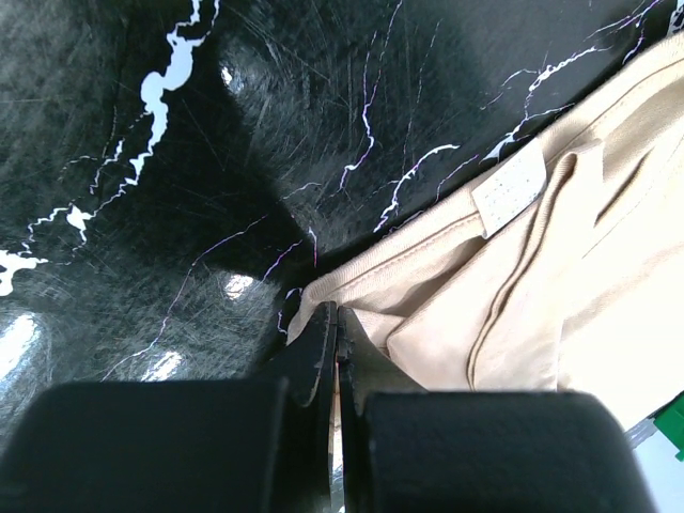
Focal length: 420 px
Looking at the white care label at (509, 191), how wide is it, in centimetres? 2.9 centimetres
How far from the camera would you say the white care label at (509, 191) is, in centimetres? 15.1 centimetres
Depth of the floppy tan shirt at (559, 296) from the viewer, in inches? 8.3 inches
